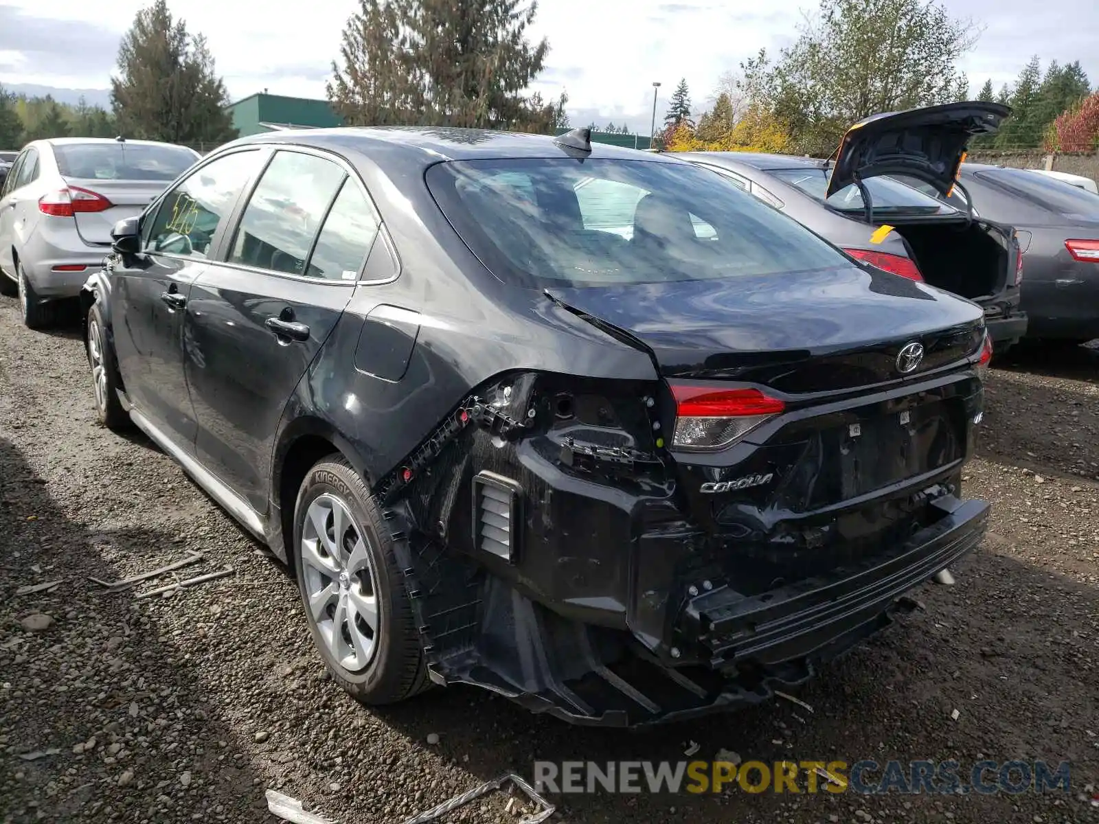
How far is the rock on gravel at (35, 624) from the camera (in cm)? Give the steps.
Edges: (21, 625), (54, 619)
Physical size ~ 12.1 cm
Apparent size = sqrt((54 - 21)**2 + (625 - 619)**2) = 34 px
Focal length ~ 860 px
Distance from the camera = focal length * physical size / apparent size = 860 * 12.1 / 34 = 306.1 cm
